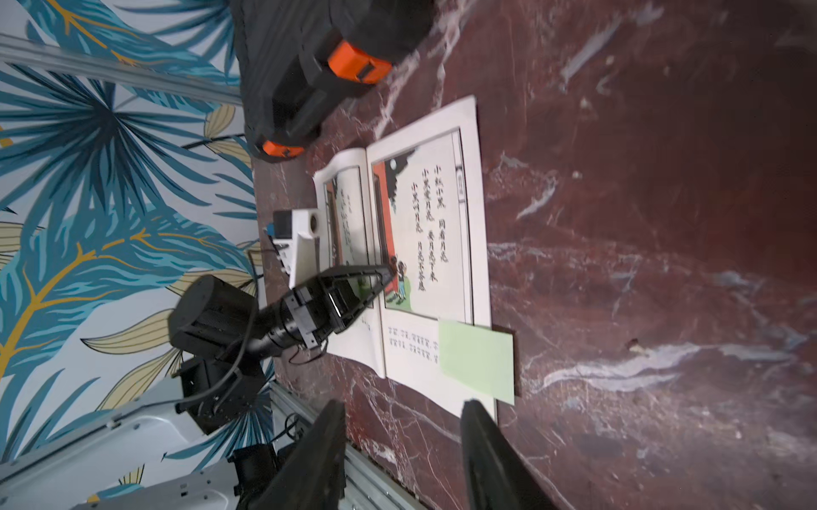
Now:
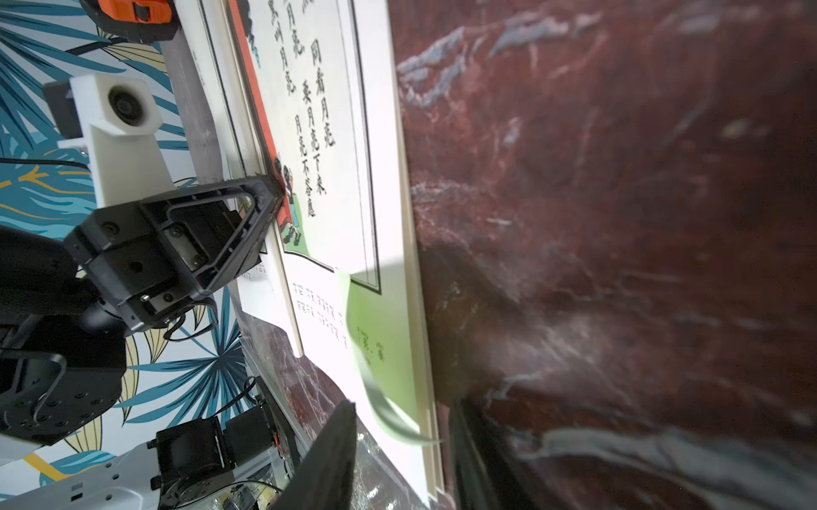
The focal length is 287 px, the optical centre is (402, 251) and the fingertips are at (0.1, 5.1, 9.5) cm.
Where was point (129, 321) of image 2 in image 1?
[309, 343]
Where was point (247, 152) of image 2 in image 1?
[370, 250]
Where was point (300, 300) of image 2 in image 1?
[393, 338]
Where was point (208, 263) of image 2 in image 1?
[348, 312]
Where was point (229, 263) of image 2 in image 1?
[360, 313]
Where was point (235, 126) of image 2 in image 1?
[367, 235]
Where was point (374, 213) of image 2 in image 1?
[472, 295]
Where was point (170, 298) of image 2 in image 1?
[324, 332]
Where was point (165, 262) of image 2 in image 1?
[325, 311]
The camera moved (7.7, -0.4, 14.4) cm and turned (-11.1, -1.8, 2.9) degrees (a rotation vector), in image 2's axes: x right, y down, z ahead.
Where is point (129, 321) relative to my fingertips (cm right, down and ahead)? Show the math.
In image 1: (309, 343)
Lens distortion: small
Corrected for the turn = (309, 343) rotated by (11.1, 1.8, -2.9) degrees = (326, 288)
Disparity in x = 326 − 129 = 197 px
Pixels from centre = 326 − 402 = -76 px
Depth = (focal length × move right − pixels from centre × move ahead) / disparity = (287 × 7.7 − (-76) × 14.4) / 197 = (2209.9 − (-1094.4)) / 197 = 3304.3 / 197 = 16.8 cm
Right of the camera ≈ -16.0 cm
Down from the camera ≈ 3.9 cm
From the fingertips = (right, down, depth) − fingertips = (-16.0, 3.9, 16.8) − (0.1, 5.1, 9.5) = (-16.1, -1.2, 7.3) cm
Would closing now pinch that exact spot? no
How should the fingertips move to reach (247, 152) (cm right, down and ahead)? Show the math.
In image 1: (370, 250)
Lens distortion: small
Corrected for the turn = (370, 250) rotated by (11.1, 1.8, -2.9) degrees = (377, 195)
Disparity in x = 377 − 247 = 130 px
Pixels from centre = 377 − 402 = -25 px
Depth = (focal length × move right − pixels from centre × move ahead) / disparity = (287 × 7.7 − (-25) × 14.4) / 130 = (2209.9 − (-360)) / 130 = 2569.9 / 130 = 19.8 cm
Right of the camera ≈ -10.7 cm
Down from the camera ≈ -6.3 cm
From the fingertips = (right, down, depth) − fingertips = (-10.7, -6.3, 19.8) − (0.1, 5.1, 9.5) = (-10.8, -11.4, 10.3) cm
Would closing now pinch that exact spot? no
